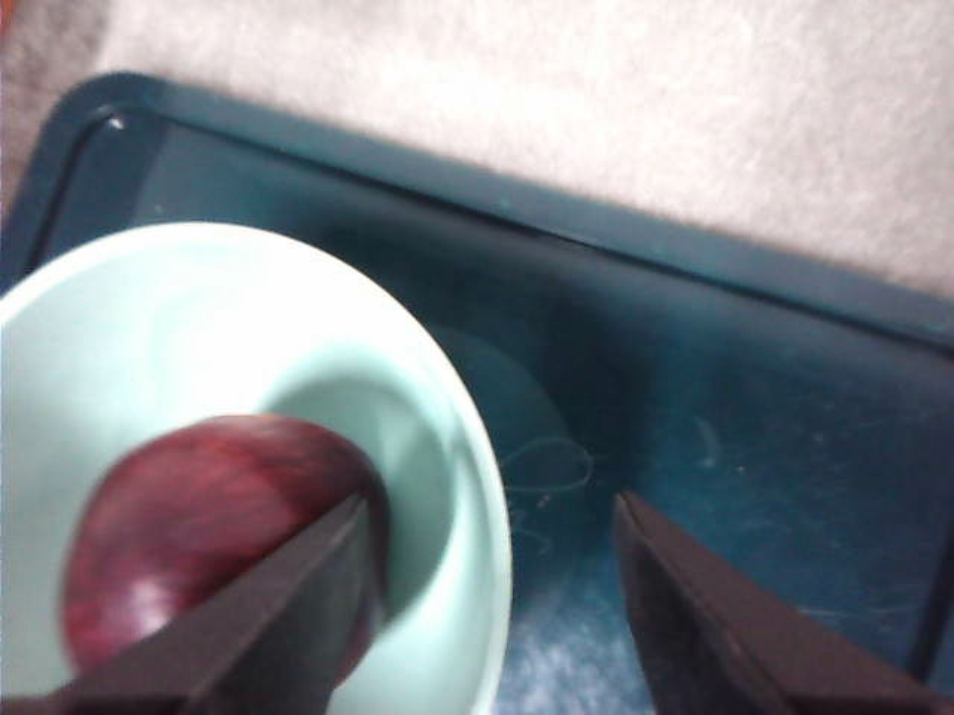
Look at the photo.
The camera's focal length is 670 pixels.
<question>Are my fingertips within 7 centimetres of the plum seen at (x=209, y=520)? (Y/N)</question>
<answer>Y</answer>
